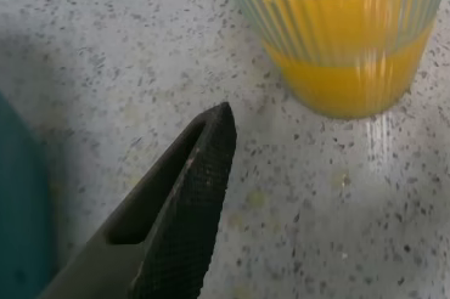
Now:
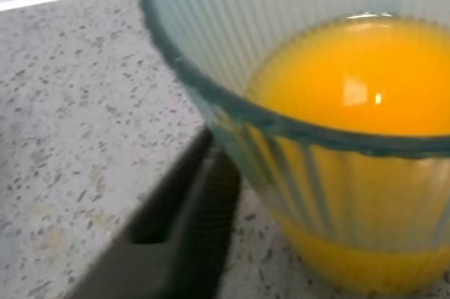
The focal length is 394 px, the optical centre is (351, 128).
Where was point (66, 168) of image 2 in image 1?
[120, 65]
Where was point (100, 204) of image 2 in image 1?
[156, 85]
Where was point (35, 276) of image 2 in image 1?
[130, 136]
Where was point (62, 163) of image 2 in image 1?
[115, 62]
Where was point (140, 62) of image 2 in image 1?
out of view
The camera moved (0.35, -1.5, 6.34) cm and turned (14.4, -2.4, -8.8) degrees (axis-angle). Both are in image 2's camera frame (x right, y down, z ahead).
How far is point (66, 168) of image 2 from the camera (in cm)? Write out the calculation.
In image 1: (120, 65)
Lens distortion: small
Corrected for the turn = (120, 65) rotated by (-14.4, 2.4, 8.8) degrees = (150, 133)
Disparity in x = 150 - 66 = 84 px
Pixels from centre = 150 - 351 = -201 px
Depth = (focal length × move right - pixels from centre × move ahead) / disparity = (394 × 0.35 - (-201) × 6.34) / 84 = (137.9 - (-1274.34)) / 84 = 1412.24 / 84 = 16.8 cm
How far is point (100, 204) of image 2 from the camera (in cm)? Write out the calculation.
In image 1: (156, 85)
Lens distortion: small
Corrected for the turn = (156, 85) rotated by (-14.4, 2.4, 8.8) degrees = (178, 156)
Disparity in x = 178 - 100 = 78 px
Pixels from centre = 178 - 351 = -173 px
Depth = (focal length × move right - pixels from centre × move ahead) / disparity = (394 × 0.35 - (-173) × 6.34) / 78 = (137.9 - (-1096.82)) / 78 = 1234.72 / 78 = 15.8 cm
